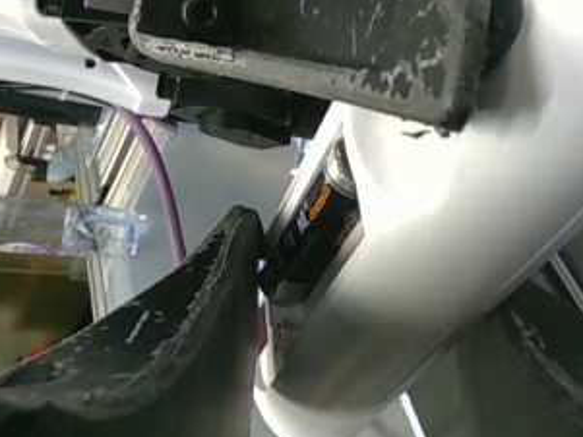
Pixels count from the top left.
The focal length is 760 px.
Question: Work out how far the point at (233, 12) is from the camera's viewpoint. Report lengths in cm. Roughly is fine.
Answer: 13 cm.

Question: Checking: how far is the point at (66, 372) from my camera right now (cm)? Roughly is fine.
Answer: The point at (66, 372) sits about 8 cm away.

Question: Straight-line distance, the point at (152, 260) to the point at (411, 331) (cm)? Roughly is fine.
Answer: approx 74 cm

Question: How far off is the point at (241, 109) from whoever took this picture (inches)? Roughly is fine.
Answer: I'd say 16 in.

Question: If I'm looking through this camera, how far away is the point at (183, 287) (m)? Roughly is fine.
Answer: That's 0.10 m.

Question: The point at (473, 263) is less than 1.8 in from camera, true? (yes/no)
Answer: no

